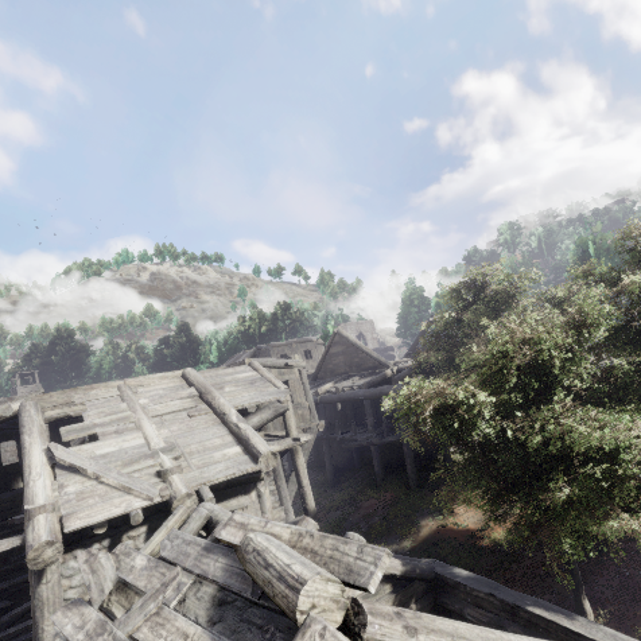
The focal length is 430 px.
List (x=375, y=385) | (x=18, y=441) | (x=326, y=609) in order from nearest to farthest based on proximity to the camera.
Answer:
(x=326, y=609), (x=18, y=441), (x=375, y=385)

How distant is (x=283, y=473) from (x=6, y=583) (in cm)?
899

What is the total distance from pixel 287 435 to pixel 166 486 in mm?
5566

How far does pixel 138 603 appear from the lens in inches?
199

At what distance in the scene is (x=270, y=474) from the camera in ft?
53.8

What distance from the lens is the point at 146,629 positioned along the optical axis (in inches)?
183

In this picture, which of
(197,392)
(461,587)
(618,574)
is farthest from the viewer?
(197,392)

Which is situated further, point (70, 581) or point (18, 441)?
point (18, 441)

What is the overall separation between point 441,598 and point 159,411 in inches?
360

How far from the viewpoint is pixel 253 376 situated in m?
15.9

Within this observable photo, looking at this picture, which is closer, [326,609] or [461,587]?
[326,609]

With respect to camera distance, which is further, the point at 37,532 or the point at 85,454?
the point at 85,454

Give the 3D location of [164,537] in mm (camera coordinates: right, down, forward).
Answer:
(-2150, 3074, 6048)

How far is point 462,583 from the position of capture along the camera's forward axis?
8.12 m

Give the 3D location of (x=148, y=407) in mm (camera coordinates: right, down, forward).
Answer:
(-5119, 2707, 13300)

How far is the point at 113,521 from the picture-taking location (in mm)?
9499

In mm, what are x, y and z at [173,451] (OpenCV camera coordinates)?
(-3687, 3393, 11056)

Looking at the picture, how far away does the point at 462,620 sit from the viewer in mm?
8405

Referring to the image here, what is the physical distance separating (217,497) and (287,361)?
25.4 ft

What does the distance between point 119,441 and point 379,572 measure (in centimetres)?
999

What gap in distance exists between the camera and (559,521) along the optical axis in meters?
7.49

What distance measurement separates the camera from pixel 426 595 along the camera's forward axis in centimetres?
879

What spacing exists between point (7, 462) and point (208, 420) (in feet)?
114
